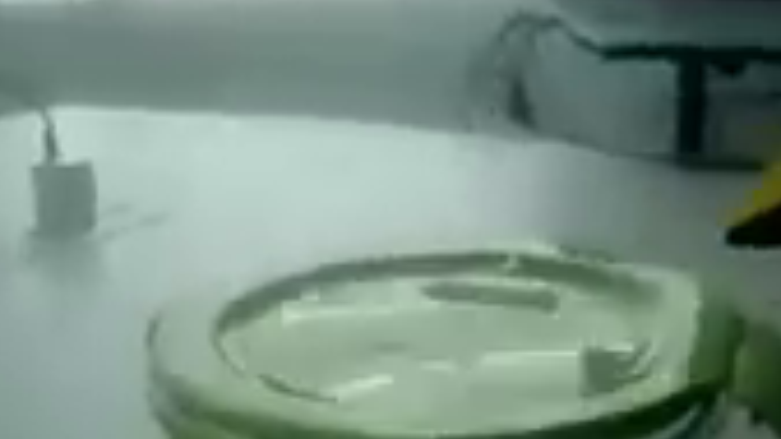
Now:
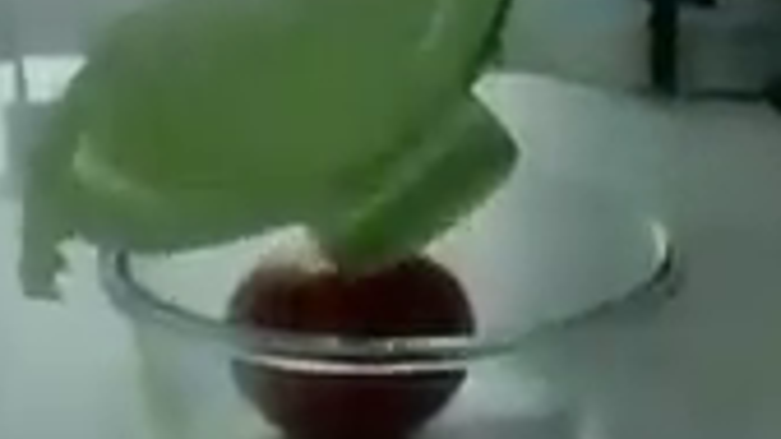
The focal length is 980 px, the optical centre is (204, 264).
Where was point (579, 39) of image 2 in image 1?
[609, 106]
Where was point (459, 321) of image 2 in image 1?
moved
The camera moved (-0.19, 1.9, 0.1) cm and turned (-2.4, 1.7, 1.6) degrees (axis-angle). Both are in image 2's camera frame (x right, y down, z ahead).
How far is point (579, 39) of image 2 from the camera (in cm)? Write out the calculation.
Match in image 1: (609, 106)
Lens distortion: too large to triangulate
Estimated depth ≈ 119.9 cm
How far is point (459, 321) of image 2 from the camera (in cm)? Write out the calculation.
Match in image 1: it moved, so can't triangulate
Estimated depth ≈ 27.7 cm
